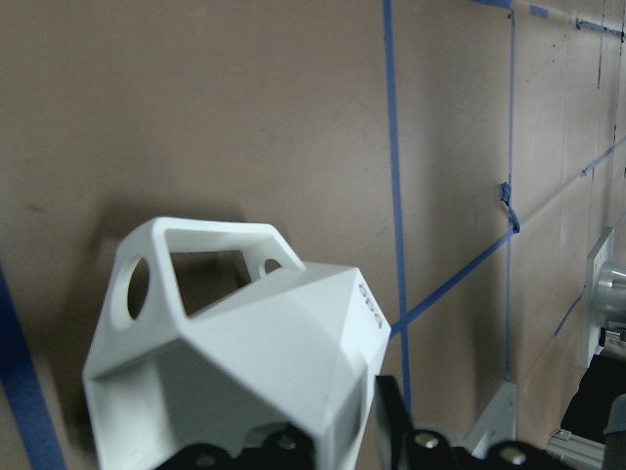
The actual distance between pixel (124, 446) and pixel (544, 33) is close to 24 in.
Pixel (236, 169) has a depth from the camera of 8 in.
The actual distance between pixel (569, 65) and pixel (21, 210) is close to 28 in.
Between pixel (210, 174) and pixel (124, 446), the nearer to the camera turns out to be pixel (124, 446).
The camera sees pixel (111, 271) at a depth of 7 in.
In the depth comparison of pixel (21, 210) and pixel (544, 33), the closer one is pixel (21, 210).
